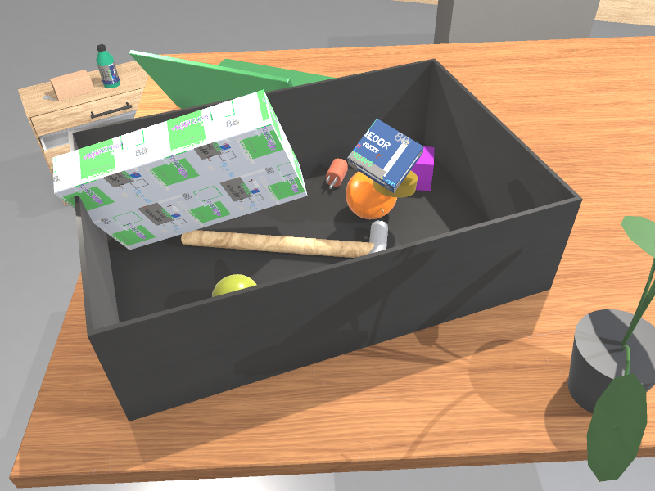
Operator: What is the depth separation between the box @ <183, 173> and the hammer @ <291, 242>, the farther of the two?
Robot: about 12.7 centimeters
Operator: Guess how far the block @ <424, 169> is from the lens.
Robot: about 100.2 centimeters
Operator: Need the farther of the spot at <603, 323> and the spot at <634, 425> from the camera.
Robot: the spot at <603, 323>
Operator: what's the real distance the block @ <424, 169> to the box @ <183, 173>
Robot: about 41.2 centimeters
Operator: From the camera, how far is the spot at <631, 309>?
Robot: about 84.1 centimeters
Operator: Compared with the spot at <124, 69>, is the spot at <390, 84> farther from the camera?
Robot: no
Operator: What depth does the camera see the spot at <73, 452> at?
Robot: about 70.5 centimeters
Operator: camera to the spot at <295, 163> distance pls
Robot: about 87.5 centimeters
